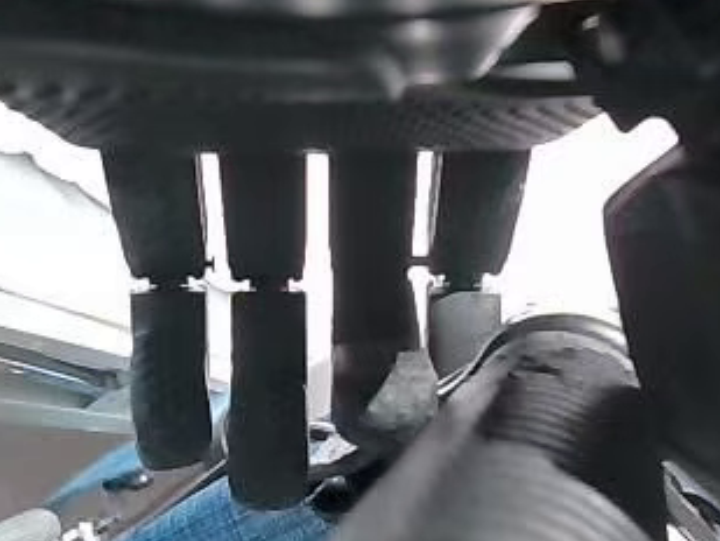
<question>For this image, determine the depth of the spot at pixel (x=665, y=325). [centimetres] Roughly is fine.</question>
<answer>Approximately 7 cm</answer>
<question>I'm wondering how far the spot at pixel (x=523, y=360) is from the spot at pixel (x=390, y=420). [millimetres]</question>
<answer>Approximately 20 mm</answer>
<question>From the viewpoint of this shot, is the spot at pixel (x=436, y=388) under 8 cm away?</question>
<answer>No</answer>
